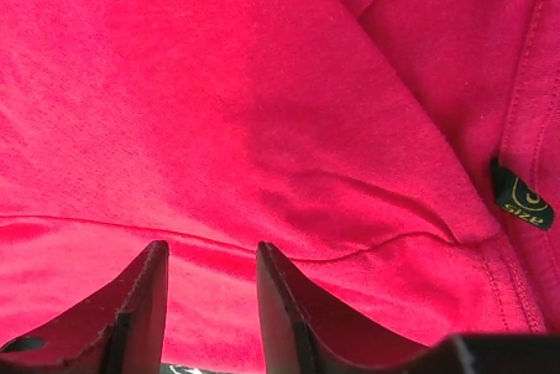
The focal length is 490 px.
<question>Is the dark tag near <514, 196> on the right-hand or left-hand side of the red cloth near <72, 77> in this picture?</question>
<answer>right</answer>
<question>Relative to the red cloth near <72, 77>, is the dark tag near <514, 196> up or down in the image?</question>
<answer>down</answer>
